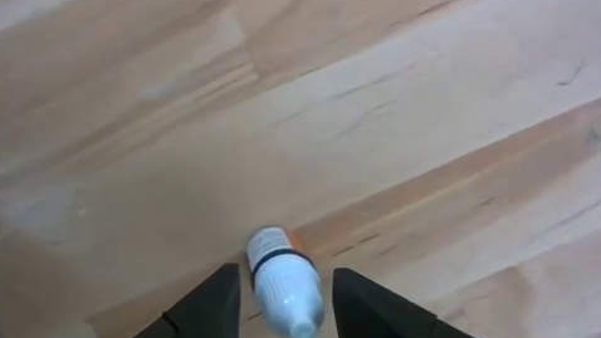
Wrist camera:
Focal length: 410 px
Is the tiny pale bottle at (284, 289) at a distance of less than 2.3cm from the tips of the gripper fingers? Yes
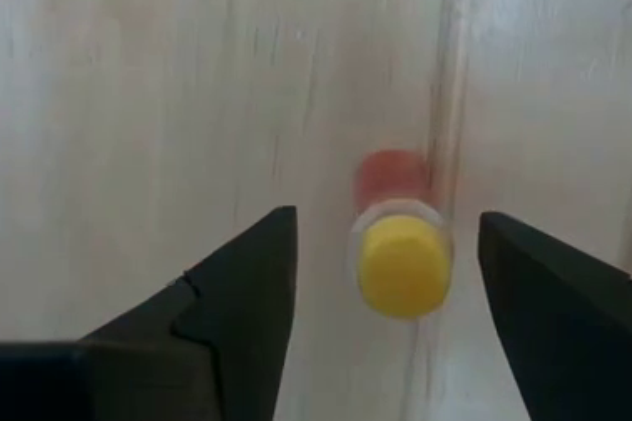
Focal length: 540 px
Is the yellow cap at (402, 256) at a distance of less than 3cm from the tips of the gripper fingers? Yes
